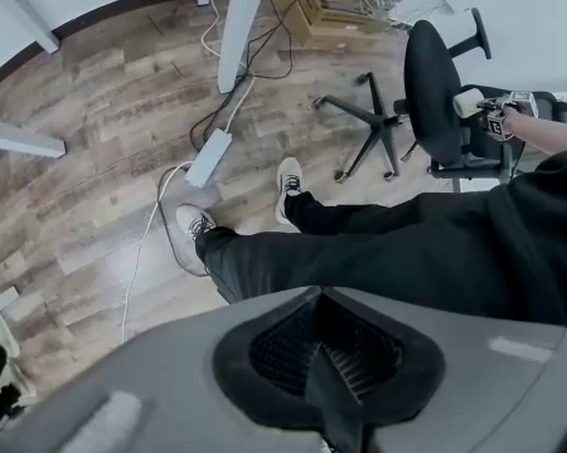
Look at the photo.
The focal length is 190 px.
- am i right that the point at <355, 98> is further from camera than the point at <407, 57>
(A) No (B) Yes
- B
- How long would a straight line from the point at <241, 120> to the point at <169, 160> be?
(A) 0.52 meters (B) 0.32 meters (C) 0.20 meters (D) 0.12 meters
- B
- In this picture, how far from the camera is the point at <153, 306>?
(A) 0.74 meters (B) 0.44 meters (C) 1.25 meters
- A
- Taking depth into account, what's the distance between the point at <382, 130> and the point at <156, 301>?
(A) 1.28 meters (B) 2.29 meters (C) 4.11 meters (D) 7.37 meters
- A
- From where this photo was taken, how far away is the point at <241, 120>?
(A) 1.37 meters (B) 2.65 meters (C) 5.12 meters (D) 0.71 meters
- D
